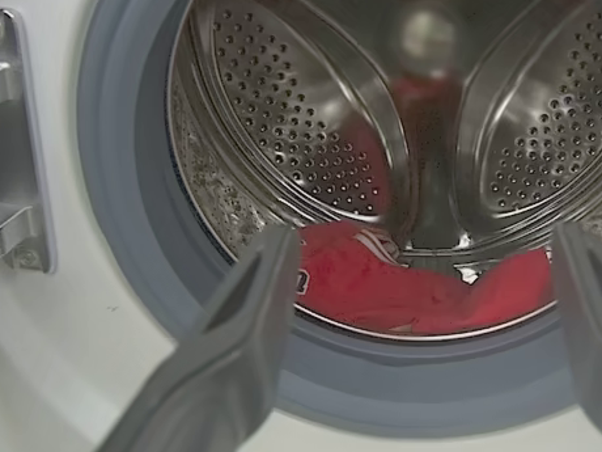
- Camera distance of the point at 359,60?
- 692 millimetres
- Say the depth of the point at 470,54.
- 666 millimetres
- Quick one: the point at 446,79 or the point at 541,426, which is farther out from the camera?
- The point at 446,79
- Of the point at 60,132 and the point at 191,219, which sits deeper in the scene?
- The point at 191,219
